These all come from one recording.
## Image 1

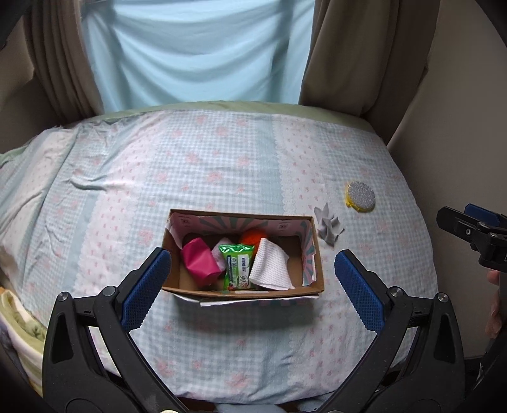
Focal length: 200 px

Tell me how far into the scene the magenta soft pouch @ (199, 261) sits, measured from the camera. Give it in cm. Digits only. 38.7
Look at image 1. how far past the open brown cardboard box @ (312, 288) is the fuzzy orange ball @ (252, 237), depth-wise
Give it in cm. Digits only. 6.7
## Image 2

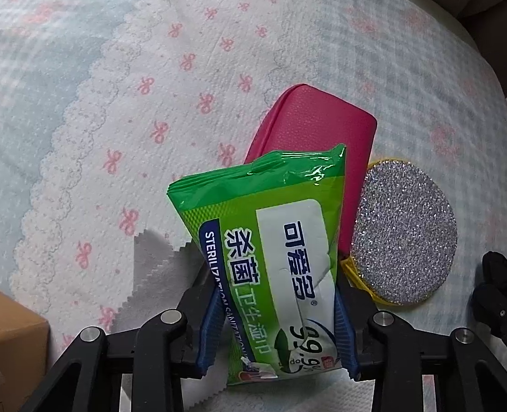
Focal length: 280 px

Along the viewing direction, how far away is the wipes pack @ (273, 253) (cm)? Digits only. 9.6
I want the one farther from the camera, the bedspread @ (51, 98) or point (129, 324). bedspread @ (51, 98)
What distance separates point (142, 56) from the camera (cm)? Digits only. 18.6
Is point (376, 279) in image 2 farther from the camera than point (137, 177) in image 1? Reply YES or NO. NO.
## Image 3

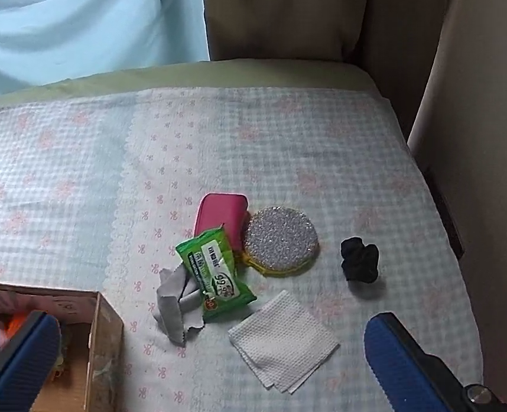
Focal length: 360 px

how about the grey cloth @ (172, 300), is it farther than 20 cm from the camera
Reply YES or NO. YES.
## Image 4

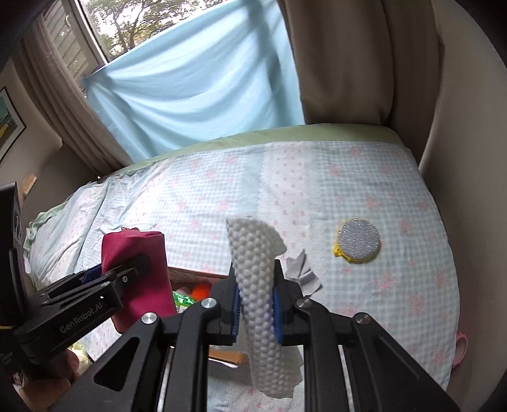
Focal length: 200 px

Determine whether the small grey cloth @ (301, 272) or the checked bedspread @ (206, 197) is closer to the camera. small grey cloth
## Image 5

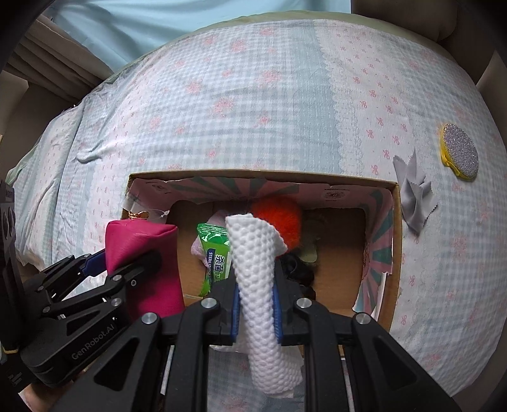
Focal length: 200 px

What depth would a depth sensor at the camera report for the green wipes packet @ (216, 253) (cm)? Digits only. 21.1
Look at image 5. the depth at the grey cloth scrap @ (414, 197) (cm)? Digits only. 19.2
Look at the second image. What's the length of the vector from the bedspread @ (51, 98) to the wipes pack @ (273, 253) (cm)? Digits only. 20.3
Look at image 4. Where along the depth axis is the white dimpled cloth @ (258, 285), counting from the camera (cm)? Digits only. 9.4
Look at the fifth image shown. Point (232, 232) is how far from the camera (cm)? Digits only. 10.8
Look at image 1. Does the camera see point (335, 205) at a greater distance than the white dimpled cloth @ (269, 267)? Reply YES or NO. YES.
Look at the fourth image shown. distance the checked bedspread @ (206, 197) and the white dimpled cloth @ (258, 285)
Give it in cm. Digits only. 58.7
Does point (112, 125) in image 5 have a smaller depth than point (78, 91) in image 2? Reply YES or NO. NO.
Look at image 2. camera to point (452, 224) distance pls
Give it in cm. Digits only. 18.6
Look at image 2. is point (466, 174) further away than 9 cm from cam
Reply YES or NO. YES.
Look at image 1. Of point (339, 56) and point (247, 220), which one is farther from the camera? point (339, 56)
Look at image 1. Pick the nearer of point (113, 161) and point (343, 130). point (113, 161)
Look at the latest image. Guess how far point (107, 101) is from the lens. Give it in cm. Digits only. 47.2
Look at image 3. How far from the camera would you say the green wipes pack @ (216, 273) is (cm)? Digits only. 46.4
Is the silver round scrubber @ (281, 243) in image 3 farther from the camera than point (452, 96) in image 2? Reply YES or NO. YES.
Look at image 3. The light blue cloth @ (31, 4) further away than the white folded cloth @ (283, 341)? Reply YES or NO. YES.
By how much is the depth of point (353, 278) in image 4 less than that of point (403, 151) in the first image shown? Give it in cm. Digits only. 41.6
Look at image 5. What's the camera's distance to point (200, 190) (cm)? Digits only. 24.4
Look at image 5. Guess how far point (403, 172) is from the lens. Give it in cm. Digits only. 22.4
